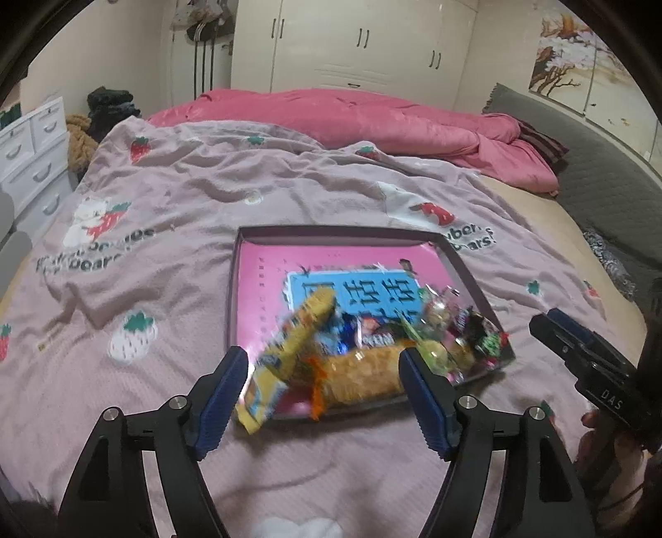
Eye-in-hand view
I'd like the distance from the camera to the shallow dark-rimmed tray near <339, 229>. Measure in centimetres.
~33.7 cm

the depth at the orange packet near <364, 376> in centimetres?
~18.0 cm

What depth would a depth sensor at the camera report for the blurred long yellow packet near <289, 343> in centimetres?
~16.5 cm

Say whether the surface at <518, 334> is located less than 60 cm from the camera that shot this. (Y/N)
Y

Is the surface at <516, 360> further away from the camera than the surface at <413, 478>? (Y/N)
Y

Estimate the camera's range to the surface at <196, 246>. Measure in centimetres.
~29.4 cm

